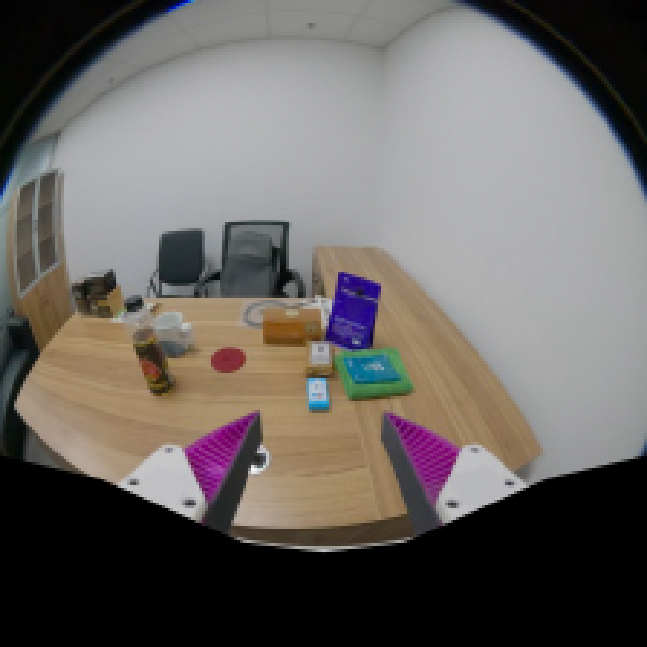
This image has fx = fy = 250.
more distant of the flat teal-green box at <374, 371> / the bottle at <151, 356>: the flat teal-green box
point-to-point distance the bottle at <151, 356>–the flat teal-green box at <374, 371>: 48.8 cm
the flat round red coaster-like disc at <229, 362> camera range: 59.1 cm
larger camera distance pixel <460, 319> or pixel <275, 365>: pixel <460, 319>
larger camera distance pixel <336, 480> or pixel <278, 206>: pixel <278, 206>
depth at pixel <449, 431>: 45.8 cm
